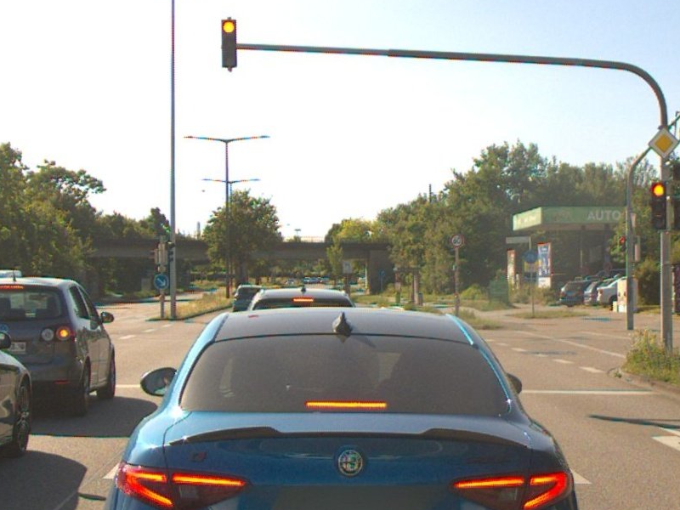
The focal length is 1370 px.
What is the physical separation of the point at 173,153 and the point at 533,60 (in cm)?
3815

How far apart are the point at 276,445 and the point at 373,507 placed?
15.7 inches

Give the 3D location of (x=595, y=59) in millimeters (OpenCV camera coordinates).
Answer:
(4626, -3365, 24911)

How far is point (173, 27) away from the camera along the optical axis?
203ft

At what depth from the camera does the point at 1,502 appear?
385 inches

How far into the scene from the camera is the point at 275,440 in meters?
4.55

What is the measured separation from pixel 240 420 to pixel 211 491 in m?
0.27

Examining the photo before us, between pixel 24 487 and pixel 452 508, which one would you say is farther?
pixel 24 487

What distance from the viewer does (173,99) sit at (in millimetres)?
61518

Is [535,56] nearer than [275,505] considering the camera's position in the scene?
No

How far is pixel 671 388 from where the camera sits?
21.0 meters

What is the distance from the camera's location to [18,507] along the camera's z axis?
9509 mm

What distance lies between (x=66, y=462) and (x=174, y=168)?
165 ft

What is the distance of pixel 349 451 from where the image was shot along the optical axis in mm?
4505

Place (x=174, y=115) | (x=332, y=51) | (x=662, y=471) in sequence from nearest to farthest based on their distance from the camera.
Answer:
1. (x=662, y=471)
2. (x=332, y=51)
3. (x=174, y=115)

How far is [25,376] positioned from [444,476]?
862 centimetres

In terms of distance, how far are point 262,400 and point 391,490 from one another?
73 cm

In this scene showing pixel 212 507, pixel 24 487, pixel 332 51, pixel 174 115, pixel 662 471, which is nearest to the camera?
pixel 212 507

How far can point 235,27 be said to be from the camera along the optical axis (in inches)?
961

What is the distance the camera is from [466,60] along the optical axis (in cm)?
2479

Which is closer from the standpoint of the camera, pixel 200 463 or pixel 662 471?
pixel 200 463

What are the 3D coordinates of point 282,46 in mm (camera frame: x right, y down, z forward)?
(-1045, -3587, 24911)

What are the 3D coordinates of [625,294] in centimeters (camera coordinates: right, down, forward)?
(1273, 170, 6126)
